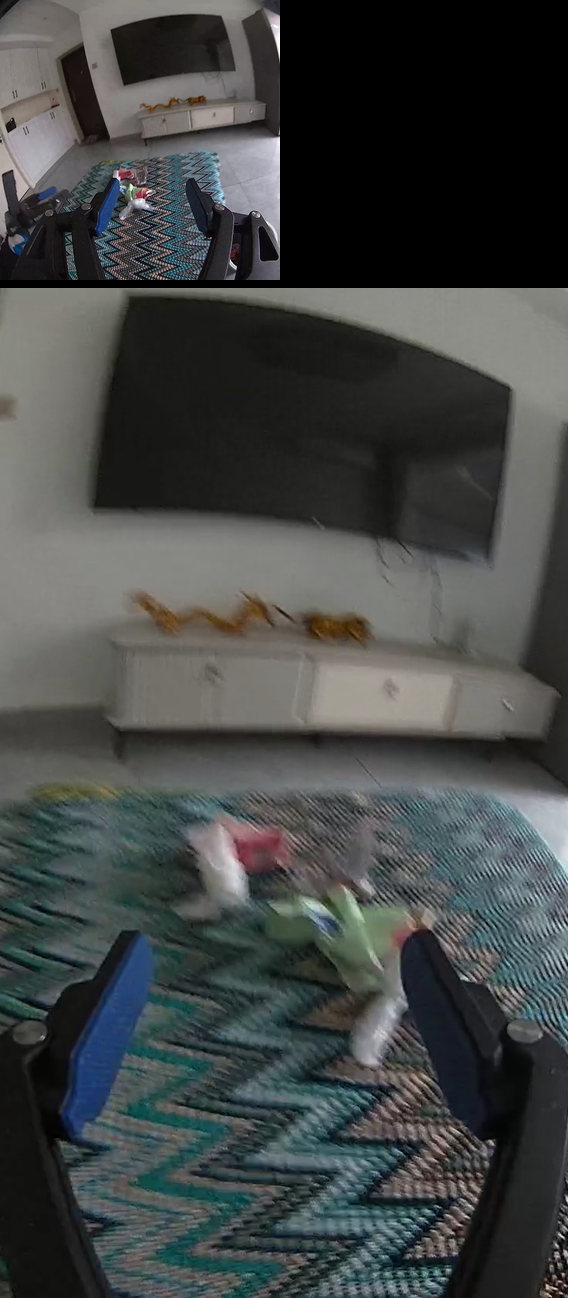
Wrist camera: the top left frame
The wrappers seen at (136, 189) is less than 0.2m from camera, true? No.
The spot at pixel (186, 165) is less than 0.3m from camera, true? No.
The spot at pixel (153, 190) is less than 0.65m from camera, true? Yes.
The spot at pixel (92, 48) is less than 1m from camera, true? No.
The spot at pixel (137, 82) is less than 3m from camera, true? Yes.
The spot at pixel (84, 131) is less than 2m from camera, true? No.
